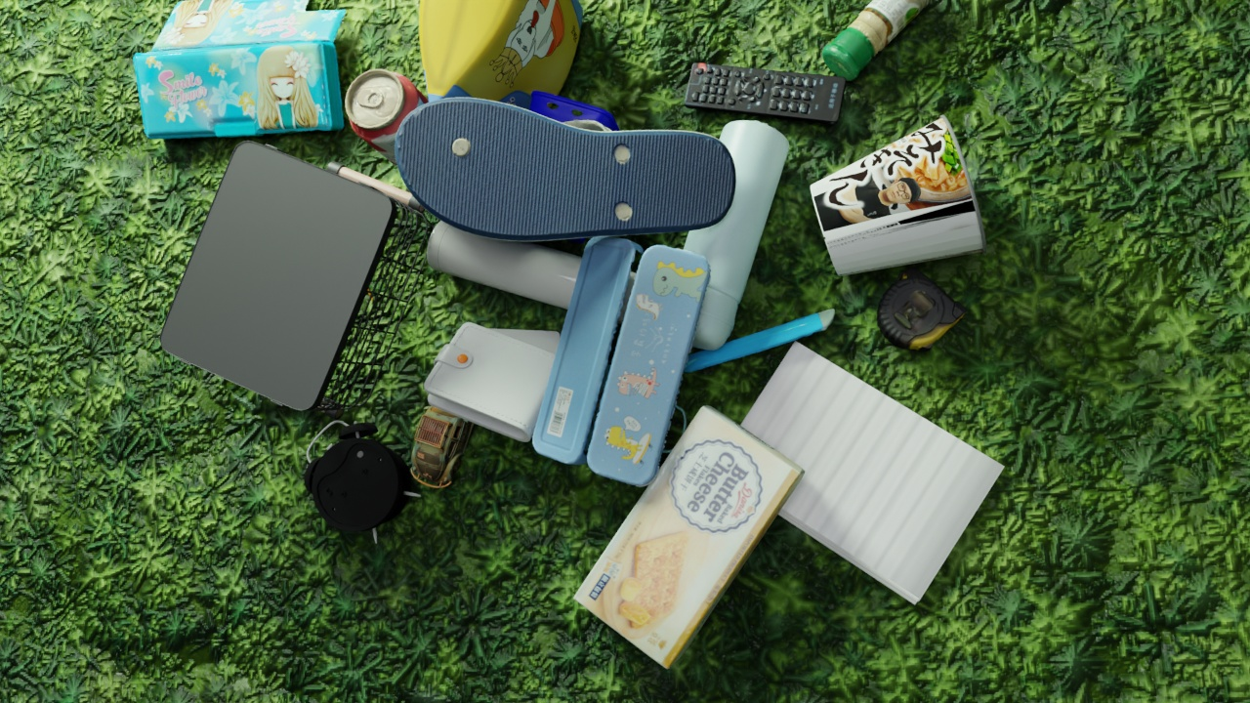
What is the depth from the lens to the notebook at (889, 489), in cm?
80.1
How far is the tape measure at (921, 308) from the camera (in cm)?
79.8
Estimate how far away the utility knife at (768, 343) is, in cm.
83.3
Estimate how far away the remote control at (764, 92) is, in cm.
86.8
